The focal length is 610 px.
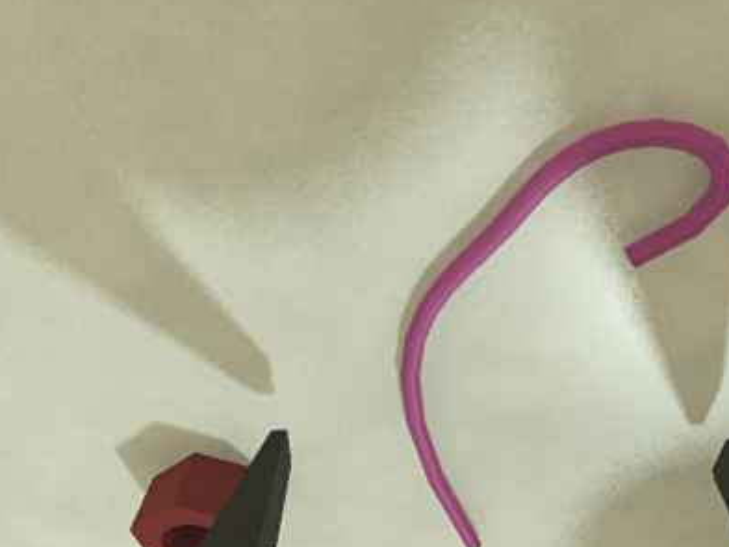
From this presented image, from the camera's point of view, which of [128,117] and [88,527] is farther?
[88,527]

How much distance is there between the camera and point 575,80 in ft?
0.266

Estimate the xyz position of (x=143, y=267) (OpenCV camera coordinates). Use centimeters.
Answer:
(-3.7, -0.1, 10.6)

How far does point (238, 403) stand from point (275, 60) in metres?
0.068

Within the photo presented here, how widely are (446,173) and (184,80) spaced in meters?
0.039

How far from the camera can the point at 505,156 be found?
8.8cm

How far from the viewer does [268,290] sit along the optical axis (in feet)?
0.347

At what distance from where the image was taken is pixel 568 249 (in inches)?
3.74

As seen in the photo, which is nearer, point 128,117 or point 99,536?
point 128,117

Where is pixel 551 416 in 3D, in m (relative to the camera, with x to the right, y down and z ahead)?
(0.037, 0.028, 0.116)

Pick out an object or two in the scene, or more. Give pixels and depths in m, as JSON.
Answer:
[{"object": "nut", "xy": [182, 503], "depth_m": 0.122}]

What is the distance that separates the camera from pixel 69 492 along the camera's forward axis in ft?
0.475

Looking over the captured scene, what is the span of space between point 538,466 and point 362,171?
0.245 feet

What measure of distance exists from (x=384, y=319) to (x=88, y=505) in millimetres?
94

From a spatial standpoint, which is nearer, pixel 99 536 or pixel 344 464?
pixel 344 464

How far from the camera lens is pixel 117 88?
8.8cm

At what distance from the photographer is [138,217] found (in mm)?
100

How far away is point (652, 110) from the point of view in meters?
0.082
